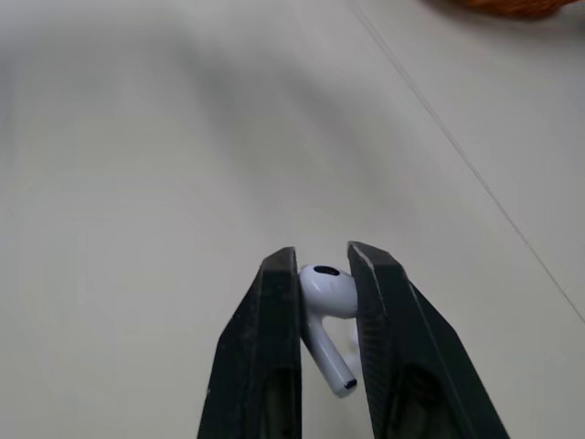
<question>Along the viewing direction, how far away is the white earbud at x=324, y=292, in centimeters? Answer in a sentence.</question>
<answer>The white earbud at x=324, y=292 appears at a camera distance of 8.4 centimeters.</answer>
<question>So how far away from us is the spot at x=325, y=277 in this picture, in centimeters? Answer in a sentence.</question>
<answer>The distance from the camera to the spot at x=325, y=277 is 8.7 centimeters.</answer>
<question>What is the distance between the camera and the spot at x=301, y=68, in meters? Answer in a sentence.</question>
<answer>From the lens, the spot at x=301, y=68 is about 0.329 meters away.</answer>
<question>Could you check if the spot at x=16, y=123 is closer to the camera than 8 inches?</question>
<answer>No</answer>
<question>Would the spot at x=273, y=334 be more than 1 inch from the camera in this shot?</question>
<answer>Yes</answer>
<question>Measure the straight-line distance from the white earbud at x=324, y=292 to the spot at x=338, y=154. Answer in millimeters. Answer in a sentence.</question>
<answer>The Euclidean distance from the white earbud at x=324, y=292 to the spot at x=338, y=154 measures 206 millimeters.</answer>
